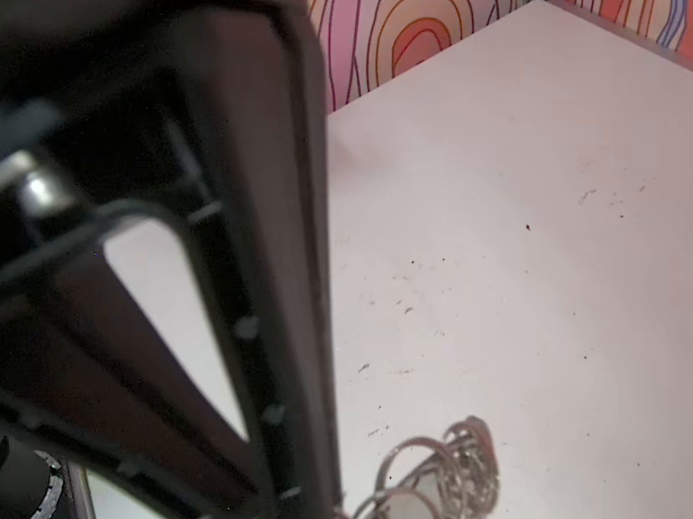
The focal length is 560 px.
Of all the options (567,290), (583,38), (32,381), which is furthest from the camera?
(583,38)

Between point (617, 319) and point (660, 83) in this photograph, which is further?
point (660, 83)

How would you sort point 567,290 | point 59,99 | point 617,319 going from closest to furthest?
point 59,99 < point 617,319 < point 567,290

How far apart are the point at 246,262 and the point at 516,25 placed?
0.778 m

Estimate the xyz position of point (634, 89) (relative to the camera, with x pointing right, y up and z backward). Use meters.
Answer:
(0.318, 0.173, -0.608)

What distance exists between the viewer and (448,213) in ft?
1.822

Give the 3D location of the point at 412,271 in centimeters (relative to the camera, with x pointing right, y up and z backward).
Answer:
(6.2, -1.2, -51.8)

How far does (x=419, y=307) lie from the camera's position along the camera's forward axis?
491mm

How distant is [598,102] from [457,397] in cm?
37.1

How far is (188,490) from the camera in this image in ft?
0.287

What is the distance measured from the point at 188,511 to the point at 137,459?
1.2 cm

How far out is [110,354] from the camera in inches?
3.71

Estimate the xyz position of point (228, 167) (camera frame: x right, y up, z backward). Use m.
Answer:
(-0.012, 0.008, -0.059)

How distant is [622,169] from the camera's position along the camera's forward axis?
1.766 feet

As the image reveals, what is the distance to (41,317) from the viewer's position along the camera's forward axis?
9.0 centimetres

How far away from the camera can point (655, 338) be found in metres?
0.416

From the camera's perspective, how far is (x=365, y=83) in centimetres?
77.4

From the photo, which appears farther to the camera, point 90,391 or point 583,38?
point 583,38

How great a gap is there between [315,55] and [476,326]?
0.405 metres

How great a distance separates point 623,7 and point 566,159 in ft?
0.886

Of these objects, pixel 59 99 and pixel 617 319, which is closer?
pixel 59 99

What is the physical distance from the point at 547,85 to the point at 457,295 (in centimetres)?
30.1

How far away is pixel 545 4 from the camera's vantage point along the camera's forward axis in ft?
2.475
